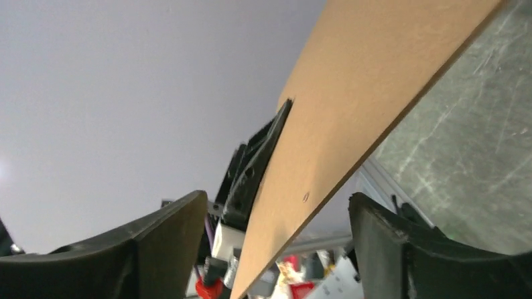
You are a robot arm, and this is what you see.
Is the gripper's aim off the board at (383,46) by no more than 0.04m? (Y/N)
N
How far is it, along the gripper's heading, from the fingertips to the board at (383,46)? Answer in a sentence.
Along the gripper's pointing direction, the board at (383,46) lies ahead of the fingertips by 0.038m.
